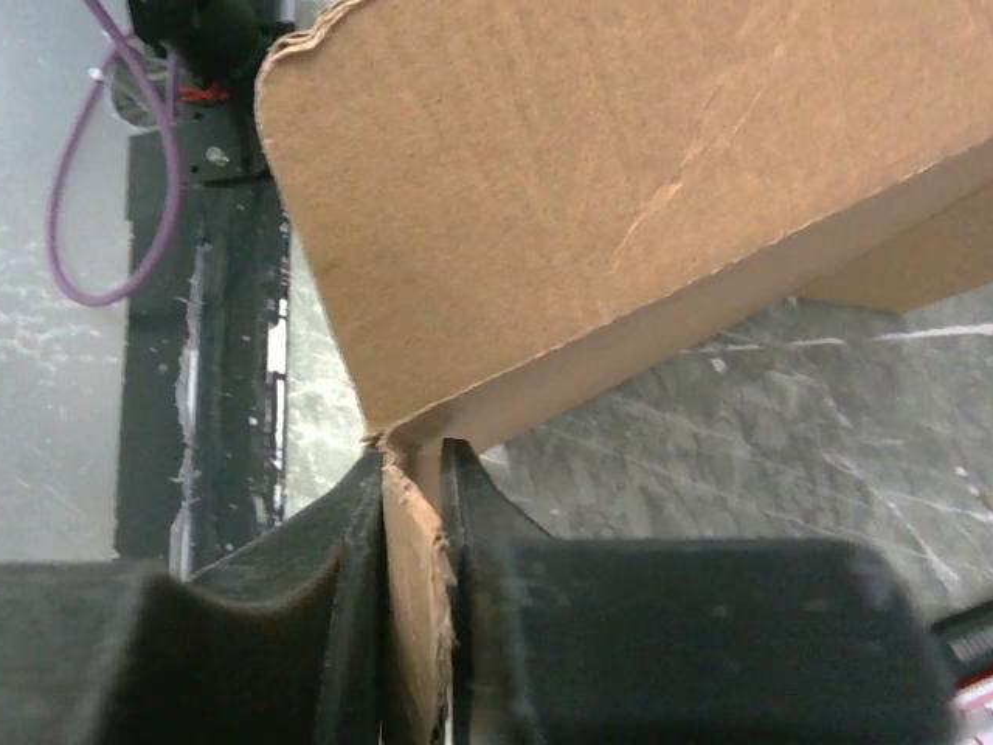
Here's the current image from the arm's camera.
- The box located at <576, 174>, left or right of the fingertips, and how much?
A. left 2.9 cm
B. right 2.9 cm
- B
- How far away along the pointing direction is the box located at <576, 174> from the gripper fingertips?
A. 0.7 cm
B. 0.4 cm
C. 1.3 cm
D. 2.5 cm
- D
